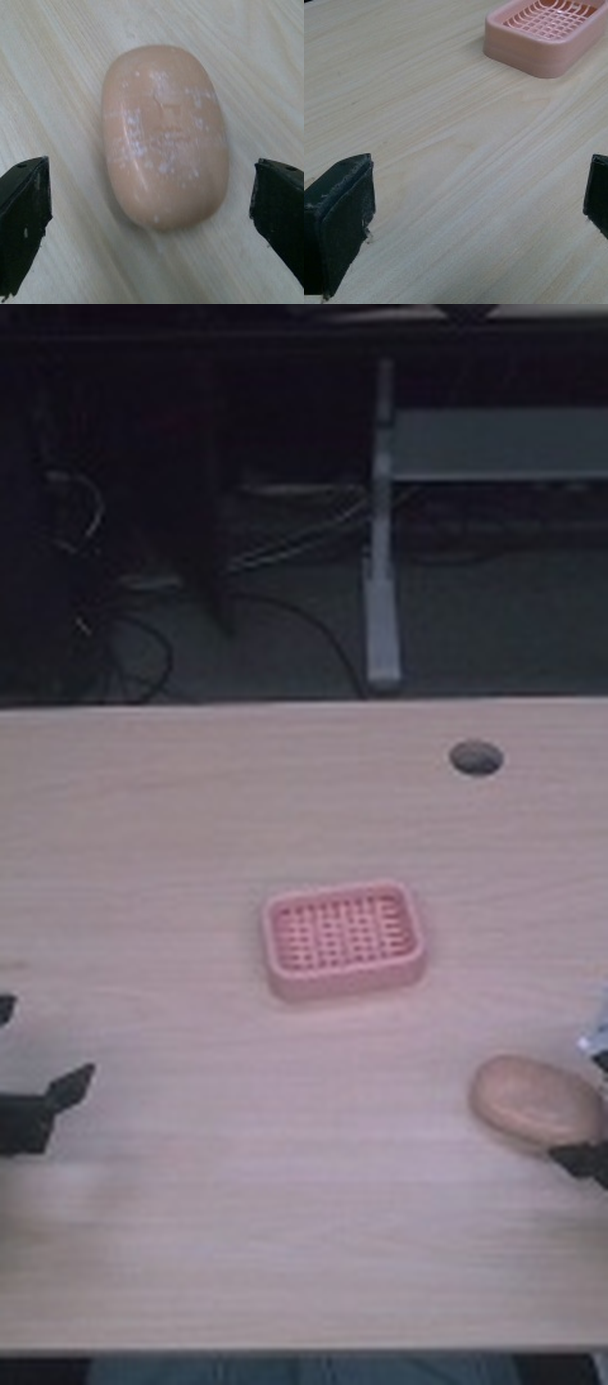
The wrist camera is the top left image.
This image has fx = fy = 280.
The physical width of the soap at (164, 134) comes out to 58 millimeters.
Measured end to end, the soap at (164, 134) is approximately 89 millimeters.
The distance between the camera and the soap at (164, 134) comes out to 124 millimeters.
